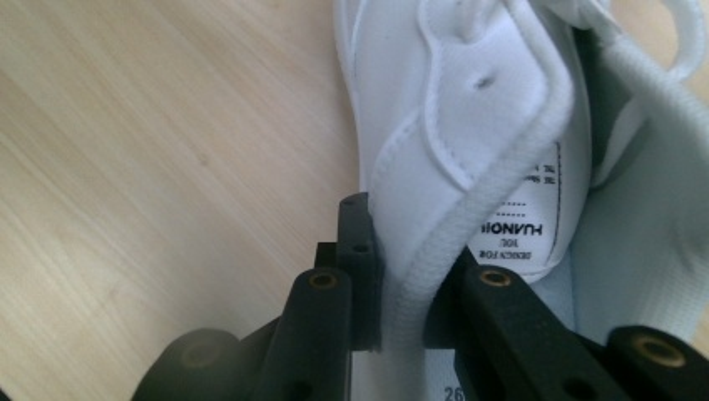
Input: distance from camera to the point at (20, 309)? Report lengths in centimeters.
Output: 18.6
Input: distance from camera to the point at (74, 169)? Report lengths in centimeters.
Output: 19.2
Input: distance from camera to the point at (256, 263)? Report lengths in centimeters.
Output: 19.2
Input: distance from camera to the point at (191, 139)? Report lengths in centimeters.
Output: 19.5
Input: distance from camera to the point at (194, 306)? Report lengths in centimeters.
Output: 18.9
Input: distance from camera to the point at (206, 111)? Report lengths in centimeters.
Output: 19.7
